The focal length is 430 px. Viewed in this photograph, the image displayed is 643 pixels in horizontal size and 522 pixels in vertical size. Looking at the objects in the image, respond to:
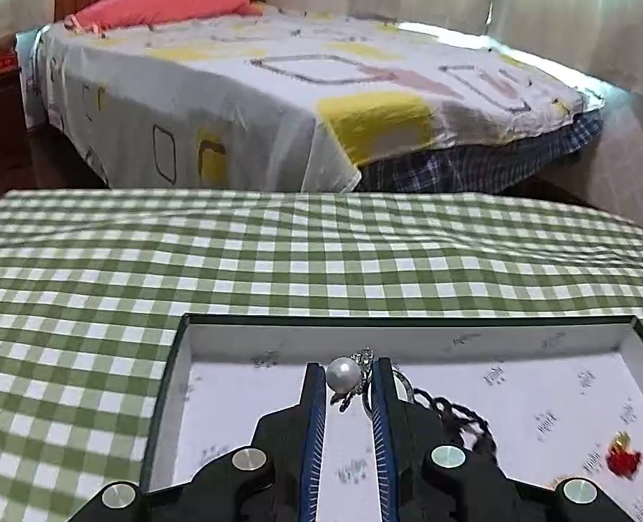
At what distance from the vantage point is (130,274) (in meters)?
0.323

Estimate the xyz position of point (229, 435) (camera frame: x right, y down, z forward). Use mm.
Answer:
(-51, 95, 218)

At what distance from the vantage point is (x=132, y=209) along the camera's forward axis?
0.452m

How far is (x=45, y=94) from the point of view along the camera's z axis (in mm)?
1526

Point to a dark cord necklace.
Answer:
(456,417)

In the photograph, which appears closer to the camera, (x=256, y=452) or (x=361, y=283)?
(x=256, y=452)

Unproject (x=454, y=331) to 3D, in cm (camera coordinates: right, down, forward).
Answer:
(8.5, 4.5, 26.2)

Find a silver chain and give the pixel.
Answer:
(344, 373)

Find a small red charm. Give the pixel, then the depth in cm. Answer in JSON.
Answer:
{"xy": [624, 455], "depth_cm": 19.6}

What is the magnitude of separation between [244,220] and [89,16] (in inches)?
74.20

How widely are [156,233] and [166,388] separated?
19.9cm

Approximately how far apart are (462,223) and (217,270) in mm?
277

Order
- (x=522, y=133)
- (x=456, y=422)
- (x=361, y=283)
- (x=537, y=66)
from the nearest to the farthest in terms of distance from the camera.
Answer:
(x=456, y=422), (x=361, y=283), (x=522, y=133), (x=537, y=66)

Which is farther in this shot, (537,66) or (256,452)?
(537,66)

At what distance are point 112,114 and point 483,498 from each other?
111.9 centimetres

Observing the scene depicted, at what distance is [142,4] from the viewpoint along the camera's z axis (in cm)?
161.2

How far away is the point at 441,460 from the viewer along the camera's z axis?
0.235 ft

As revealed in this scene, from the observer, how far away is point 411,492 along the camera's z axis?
6.8 centimetres

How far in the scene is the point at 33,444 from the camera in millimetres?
192

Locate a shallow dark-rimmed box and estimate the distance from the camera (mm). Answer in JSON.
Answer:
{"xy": [177, 396], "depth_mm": 220}

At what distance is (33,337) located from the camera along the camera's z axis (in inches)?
10.18

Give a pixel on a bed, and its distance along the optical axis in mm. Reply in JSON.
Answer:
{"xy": [309, 96], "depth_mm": 542}
